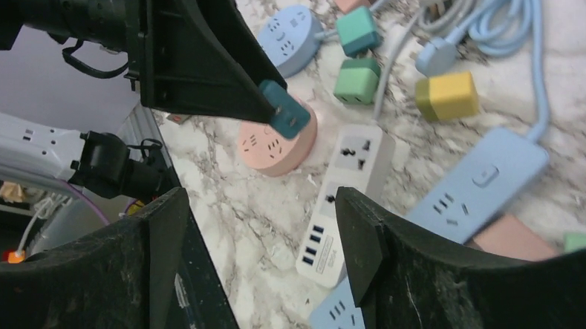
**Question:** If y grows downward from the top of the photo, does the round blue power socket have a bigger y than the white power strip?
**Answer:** No.

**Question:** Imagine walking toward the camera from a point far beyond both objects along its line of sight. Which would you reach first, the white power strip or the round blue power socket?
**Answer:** The round blue power socket.

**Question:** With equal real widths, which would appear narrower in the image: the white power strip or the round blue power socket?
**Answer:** The round blue power socket.

